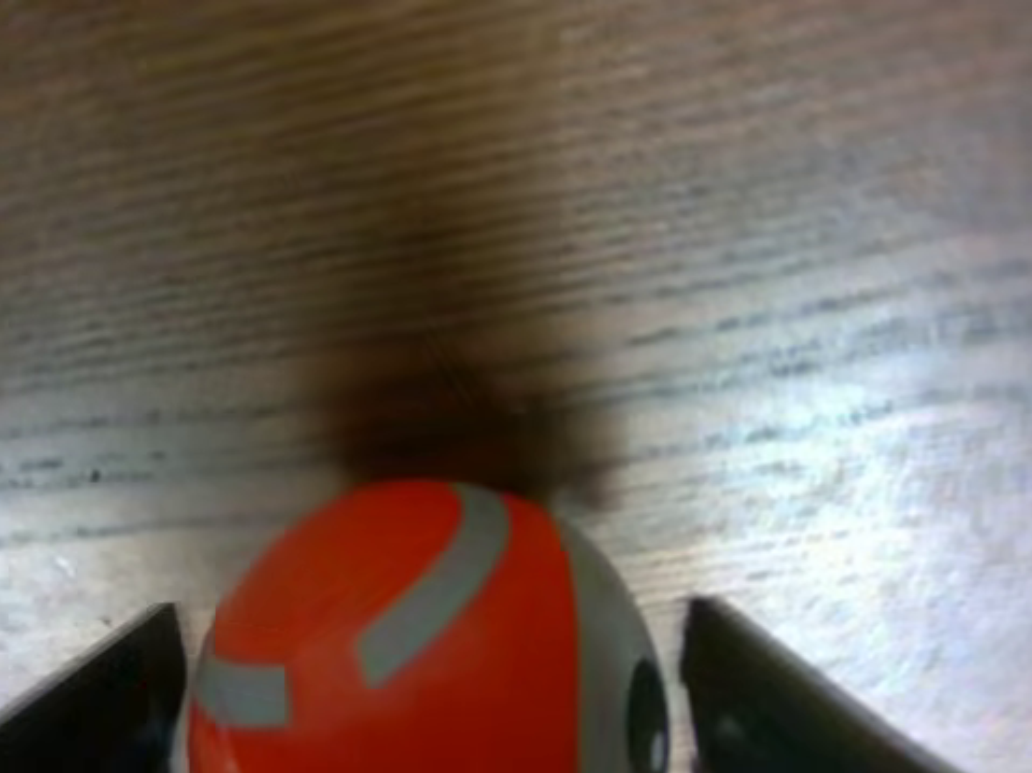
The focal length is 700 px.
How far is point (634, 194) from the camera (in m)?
0.09
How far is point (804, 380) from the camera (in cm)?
9.8
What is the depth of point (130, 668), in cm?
7.6
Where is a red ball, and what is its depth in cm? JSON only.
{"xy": [429, 644], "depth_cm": 6.6}
